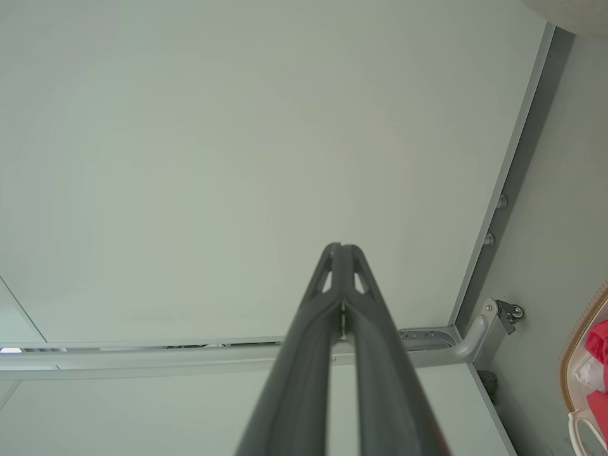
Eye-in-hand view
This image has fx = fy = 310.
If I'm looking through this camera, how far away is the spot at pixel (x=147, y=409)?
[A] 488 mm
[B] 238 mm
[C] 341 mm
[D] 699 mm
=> D
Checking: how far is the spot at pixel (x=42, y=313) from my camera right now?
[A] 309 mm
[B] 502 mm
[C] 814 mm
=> C
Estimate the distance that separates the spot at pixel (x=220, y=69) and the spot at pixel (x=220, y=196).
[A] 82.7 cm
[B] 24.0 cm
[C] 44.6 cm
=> B
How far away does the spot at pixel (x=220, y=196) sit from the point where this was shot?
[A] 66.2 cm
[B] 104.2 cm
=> A
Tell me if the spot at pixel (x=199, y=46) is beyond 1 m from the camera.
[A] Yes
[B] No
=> B
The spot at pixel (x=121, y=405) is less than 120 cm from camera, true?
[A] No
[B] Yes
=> B
